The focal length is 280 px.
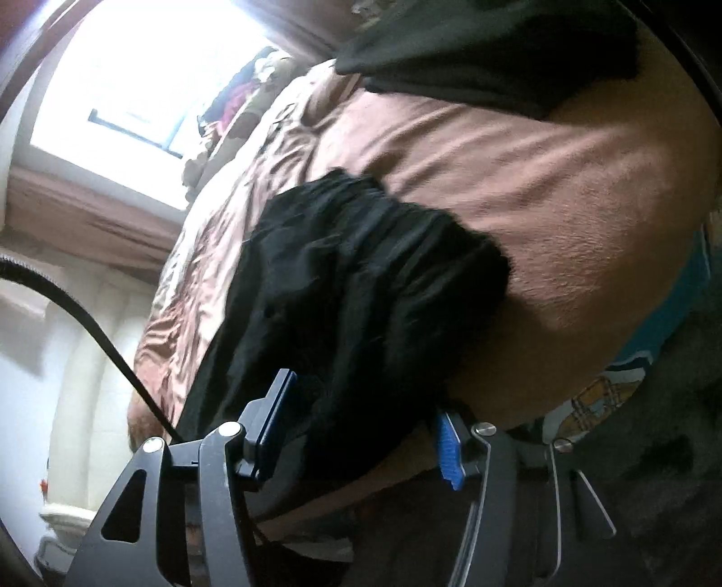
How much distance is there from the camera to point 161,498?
0.155 feet

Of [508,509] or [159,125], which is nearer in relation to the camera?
[508,509]

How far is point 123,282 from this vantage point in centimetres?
147.5

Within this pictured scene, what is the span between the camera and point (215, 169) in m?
1.315

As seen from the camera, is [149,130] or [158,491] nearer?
[158,491]

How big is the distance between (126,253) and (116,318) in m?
0.398

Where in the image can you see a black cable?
(90,325)

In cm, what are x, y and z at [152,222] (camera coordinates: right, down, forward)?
(-114.9, -46.8, 127.6)

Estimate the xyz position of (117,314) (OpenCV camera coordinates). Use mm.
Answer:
(-1459, 52, 1308)

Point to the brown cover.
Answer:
(564, 181)

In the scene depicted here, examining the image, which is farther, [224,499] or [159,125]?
[159,125]

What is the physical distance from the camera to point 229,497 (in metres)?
0.051

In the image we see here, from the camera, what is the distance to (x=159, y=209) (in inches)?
50.74

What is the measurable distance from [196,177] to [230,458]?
1.693 metres

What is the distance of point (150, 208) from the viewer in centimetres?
126.1

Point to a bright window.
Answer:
[136,68]

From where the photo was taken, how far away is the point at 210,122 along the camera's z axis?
1.322 meters

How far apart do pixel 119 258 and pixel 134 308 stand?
1.087ft

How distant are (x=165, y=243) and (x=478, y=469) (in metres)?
1.727

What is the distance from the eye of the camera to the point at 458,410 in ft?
0.284
